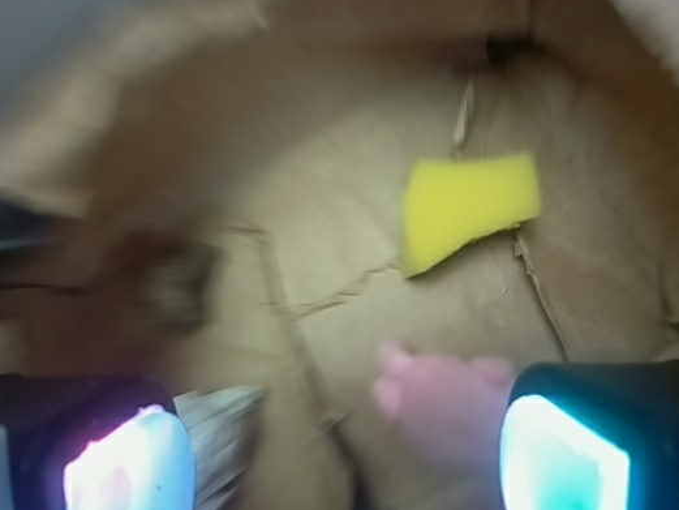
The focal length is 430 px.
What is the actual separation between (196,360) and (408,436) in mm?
101

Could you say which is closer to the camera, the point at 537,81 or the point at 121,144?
the point at 121,144

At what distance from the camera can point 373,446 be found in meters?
0.185

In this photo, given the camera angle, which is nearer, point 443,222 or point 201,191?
point 443,222

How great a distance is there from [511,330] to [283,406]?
0.106m

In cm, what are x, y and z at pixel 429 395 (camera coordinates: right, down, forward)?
(3.4, 5.3, 16.1)

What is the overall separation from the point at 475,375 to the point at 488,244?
6.3 centimetres

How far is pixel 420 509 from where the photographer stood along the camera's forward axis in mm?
180

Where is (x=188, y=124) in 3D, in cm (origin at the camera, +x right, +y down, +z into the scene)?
(-6.5, -5.6, 18.2)

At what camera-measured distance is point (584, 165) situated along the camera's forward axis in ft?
0.644

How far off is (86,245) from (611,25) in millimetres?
215

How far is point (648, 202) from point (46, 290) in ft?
0.869

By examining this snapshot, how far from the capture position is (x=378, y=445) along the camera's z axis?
18.5 centimetres

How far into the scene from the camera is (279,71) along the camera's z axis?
0.607 ft

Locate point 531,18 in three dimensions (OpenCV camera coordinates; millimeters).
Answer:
(68, -83, 146)

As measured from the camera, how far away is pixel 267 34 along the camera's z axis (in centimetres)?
16.4

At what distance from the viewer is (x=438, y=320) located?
19.1cm

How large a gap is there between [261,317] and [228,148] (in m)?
0.081

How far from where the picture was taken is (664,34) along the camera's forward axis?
0.097m

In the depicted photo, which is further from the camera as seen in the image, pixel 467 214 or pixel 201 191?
pixel 201 191

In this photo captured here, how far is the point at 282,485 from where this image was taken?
0.608 ft
